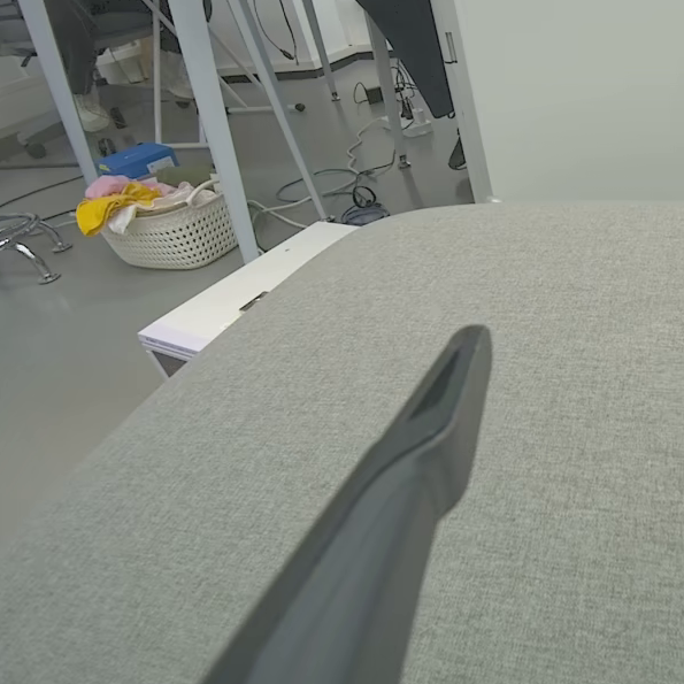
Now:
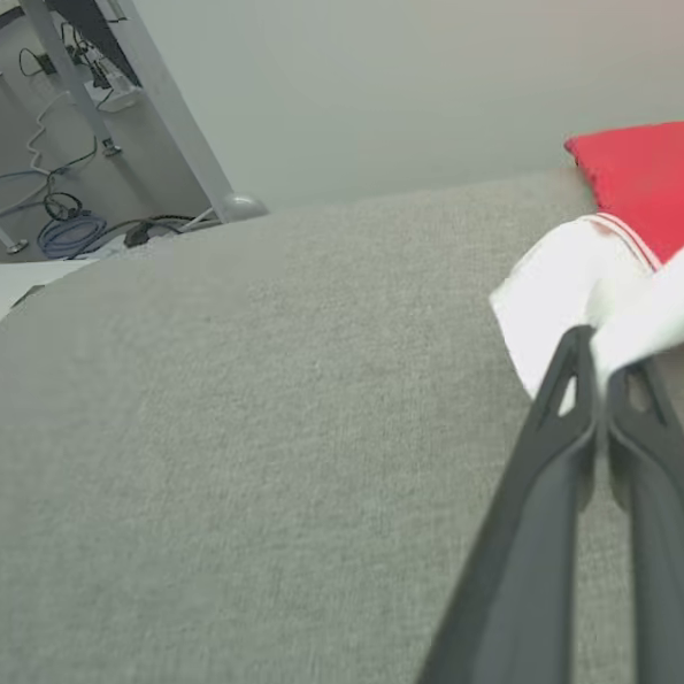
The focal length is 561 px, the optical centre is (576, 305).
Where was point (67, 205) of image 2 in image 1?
[366, 197]
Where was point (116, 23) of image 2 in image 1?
[450, 64]
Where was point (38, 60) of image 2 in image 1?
[367, 92]
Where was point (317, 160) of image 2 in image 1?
[557, 180]
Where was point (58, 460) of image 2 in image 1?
[381, 300]
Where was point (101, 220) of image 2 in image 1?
[386, 211]
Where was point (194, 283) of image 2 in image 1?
[471, 227]
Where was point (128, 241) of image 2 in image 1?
hidden
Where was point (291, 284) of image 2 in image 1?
[532, 236]
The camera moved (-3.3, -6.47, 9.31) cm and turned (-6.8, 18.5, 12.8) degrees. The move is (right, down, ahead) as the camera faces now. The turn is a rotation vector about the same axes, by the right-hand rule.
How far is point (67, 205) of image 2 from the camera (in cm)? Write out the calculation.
In image 1: (366, 197)
Lens distortion: too large to triangulate
Estimated depth ≈ 110.9 cm
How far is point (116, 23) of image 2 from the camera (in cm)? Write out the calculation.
In image 1: (450, 64)
Lens distortion: too large to triangulate
Estimated depth ≈ 45.8 cm
